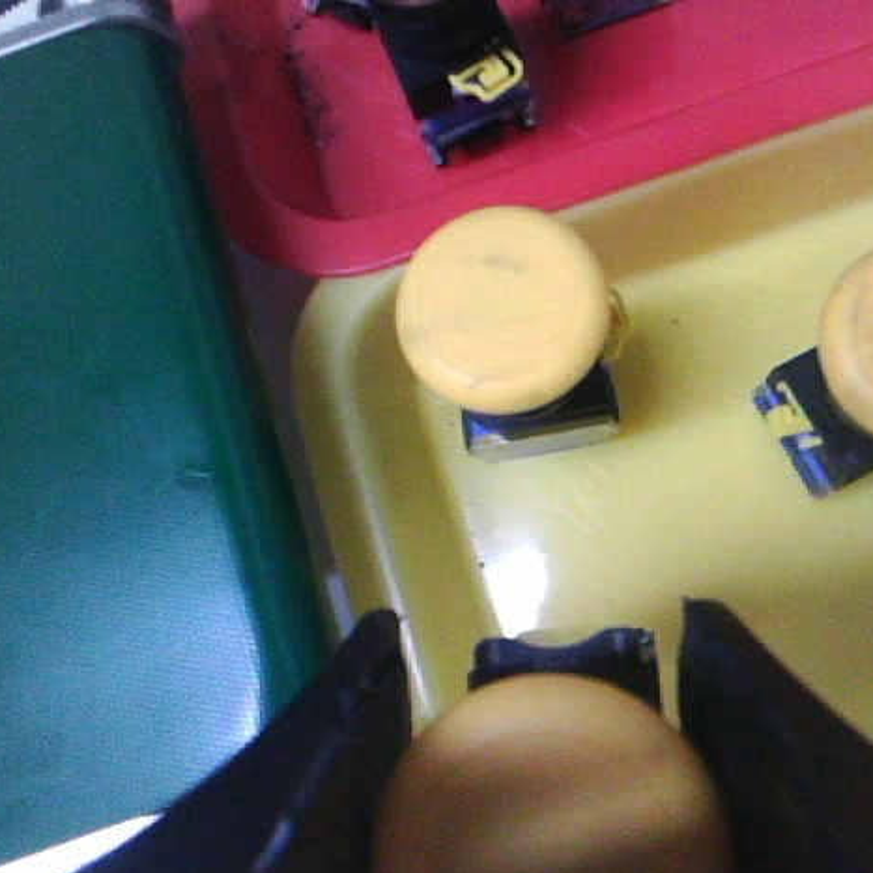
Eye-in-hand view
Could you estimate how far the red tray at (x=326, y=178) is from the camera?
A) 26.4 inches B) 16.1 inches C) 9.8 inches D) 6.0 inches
C) 9.8 inches
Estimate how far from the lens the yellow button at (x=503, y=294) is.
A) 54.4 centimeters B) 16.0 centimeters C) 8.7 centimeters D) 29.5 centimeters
B) 16.0 centimeters
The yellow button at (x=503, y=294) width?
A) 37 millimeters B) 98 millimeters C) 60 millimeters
A) 37 millimeters
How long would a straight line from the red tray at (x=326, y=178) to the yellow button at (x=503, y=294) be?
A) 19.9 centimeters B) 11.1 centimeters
B) 11.1 centimeters
